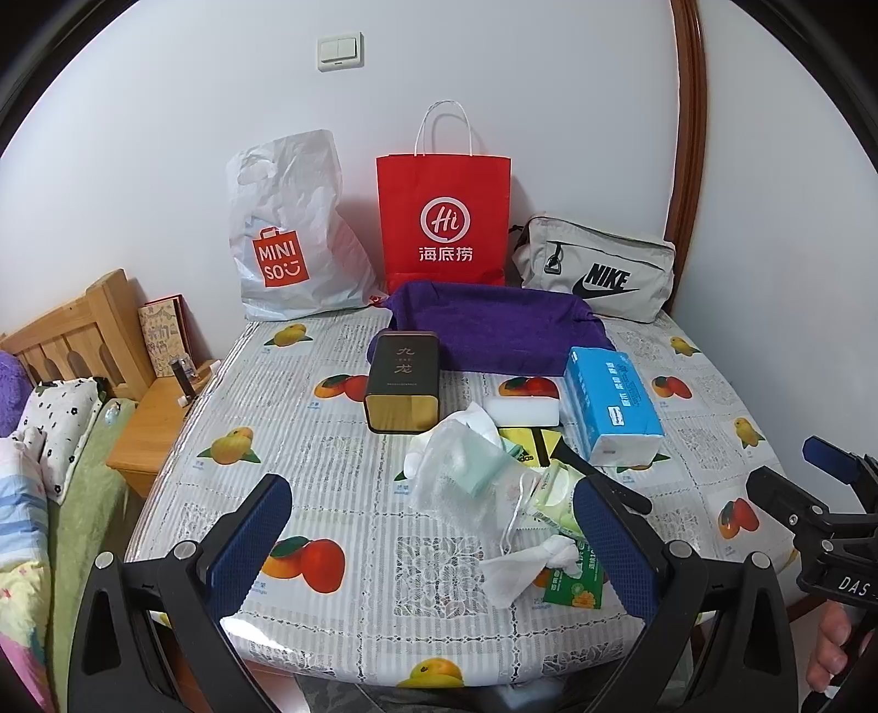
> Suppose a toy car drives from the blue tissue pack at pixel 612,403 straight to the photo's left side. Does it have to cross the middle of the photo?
Yes
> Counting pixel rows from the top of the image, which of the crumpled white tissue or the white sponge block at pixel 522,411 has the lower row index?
The white sponge block
